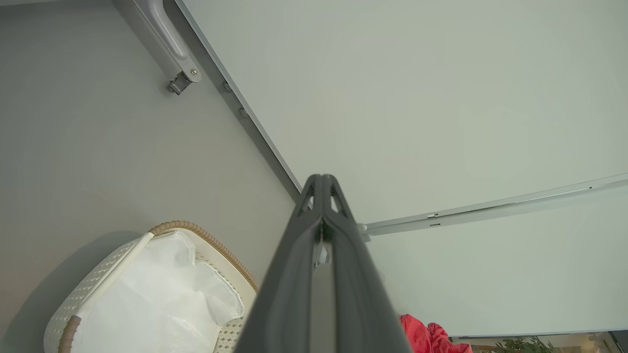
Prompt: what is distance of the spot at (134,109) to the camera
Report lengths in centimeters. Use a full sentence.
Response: The z-distance from the camera to the spot at (134,109) is 49.2 cm.

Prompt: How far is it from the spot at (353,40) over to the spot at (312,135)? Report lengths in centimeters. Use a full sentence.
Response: A straight line from the spot at (353,40) to the spot at (312,135) would be 28.5 cm long.

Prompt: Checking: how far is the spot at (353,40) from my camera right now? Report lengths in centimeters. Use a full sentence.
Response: Seen from the camera, the spot at (353,40) lies at a depth of 56.1 cm.

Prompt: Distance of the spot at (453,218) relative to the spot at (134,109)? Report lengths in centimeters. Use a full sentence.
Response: In the real scene, the spot at (134,109) and the spot at (453,218) are separated by 98.8 cm, point to point.

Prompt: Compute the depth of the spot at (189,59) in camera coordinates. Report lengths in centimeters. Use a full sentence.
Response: The spot at (189,59) has a depth from the camera of 55.7 cm.

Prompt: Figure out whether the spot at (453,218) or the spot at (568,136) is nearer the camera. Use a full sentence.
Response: Of the spot at (568,136) and the spot at (453,218), the one in front from the camera's view is the spot at (568,136).

